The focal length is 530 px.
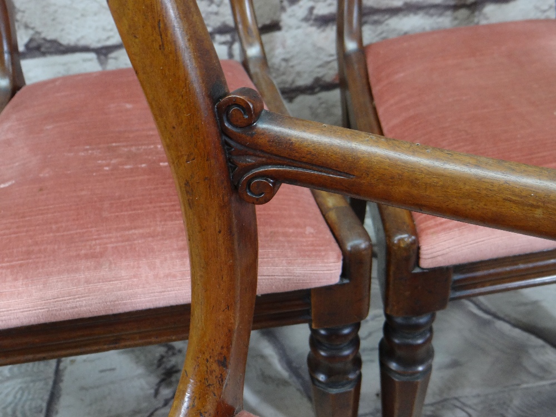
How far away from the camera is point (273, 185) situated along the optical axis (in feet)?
1.29

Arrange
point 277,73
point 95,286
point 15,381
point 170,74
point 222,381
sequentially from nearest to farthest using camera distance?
point 170,74
point 222,381
point 95,286
point 15,381
point 277,73

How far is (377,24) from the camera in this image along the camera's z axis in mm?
1336

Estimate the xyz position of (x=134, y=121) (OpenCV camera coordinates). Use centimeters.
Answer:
(-21, -13, 78)

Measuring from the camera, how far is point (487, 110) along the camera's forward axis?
738mm

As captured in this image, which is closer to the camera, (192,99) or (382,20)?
(192,99)

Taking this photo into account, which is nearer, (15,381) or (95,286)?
(95,286)

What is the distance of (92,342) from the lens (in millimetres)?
638

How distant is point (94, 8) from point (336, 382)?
100 cm

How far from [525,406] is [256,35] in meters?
0.87

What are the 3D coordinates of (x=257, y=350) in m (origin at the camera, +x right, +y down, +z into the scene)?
(-0.05, 0.32, 1.18)

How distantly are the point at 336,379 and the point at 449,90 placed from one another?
0.45 meters

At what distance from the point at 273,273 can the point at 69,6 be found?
0.95 metres

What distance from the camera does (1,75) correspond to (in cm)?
95

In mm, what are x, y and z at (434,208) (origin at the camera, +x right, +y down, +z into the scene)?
(111, 0, 375)

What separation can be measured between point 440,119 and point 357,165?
0.41 m

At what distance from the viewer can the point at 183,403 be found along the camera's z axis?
442 millimetres

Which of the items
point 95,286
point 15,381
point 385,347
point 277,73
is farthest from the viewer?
point 277,73

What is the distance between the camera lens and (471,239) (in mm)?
614

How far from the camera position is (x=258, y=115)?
1.21 ft

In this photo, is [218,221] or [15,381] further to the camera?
[15,381]

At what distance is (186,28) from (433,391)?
94cm

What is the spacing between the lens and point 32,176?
67 centimetres
